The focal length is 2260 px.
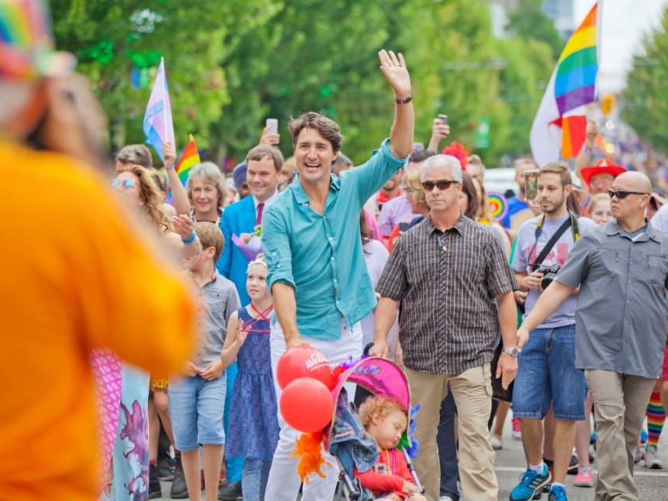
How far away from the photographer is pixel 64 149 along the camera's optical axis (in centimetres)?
479

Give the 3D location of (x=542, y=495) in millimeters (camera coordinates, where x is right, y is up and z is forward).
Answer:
(1536, -1810, 16632)

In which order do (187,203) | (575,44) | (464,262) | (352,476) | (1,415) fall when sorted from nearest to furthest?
(1,415)
(352,476)
(464,262)
(187,203)
(575,44)

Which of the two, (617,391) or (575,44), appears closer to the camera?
(617,391)

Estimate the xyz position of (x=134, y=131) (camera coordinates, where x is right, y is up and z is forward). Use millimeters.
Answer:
(-4065, 2431, 45888)

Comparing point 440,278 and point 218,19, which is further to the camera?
point 218,19

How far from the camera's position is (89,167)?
15.8 feet

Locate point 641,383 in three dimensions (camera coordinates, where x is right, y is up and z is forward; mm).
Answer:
(1970, -850, 14447)

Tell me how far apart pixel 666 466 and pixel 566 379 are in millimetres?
3278

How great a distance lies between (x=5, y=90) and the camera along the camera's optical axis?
451 cm

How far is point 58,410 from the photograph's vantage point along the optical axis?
15.3ft

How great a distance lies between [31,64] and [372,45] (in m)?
62.1

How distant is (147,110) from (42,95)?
15.7 meters

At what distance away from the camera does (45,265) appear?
4.49 m

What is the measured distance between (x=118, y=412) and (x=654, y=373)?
3.86 m

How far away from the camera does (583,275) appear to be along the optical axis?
14.7 metres

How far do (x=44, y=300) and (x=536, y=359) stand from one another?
11390 mm

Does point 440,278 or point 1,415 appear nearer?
point 1,415

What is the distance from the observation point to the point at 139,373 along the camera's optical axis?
12261 millimetres

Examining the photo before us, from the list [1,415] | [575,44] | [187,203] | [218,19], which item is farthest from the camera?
[218,19]

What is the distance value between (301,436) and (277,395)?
203cm

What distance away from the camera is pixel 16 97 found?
14.9ft

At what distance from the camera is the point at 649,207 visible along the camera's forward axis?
19.8 metres
